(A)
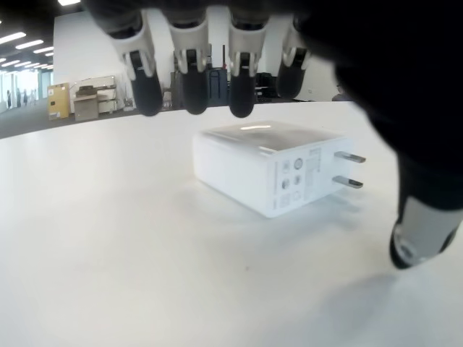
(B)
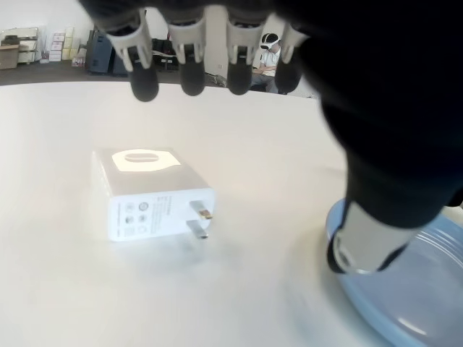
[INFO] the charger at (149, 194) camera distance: 138 millimetres
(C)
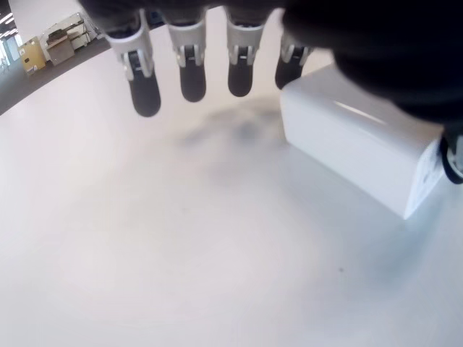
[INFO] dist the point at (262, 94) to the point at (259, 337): 138 millimetres
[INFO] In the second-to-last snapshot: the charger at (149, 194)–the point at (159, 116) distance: 261 millimetres
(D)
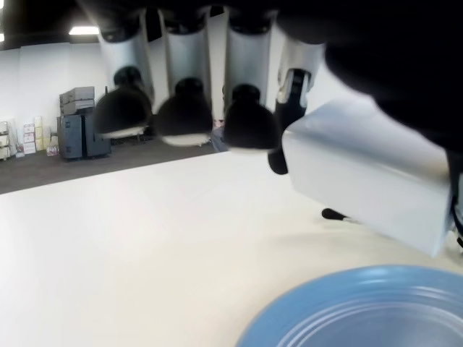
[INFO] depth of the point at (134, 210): 376 millimetres
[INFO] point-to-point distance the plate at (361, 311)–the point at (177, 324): 119 millimetres
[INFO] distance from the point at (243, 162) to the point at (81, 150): 4296 millimetres
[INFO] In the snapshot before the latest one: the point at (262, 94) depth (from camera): 174 millimetres
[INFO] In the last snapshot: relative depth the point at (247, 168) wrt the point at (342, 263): 388 millimetres
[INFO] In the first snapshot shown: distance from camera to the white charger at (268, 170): 121 millimetres
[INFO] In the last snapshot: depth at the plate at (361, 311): 167 millimetres
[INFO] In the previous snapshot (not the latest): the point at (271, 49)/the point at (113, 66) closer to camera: The point at (271, 49)
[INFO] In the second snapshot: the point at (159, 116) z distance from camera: 377 millimetres
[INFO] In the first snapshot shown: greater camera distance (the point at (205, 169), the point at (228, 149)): The point at (205, 169)
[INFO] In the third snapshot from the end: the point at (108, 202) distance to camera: 129 millimetres
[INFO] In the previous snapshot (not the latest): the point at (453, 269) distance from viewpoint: 66 millimetres
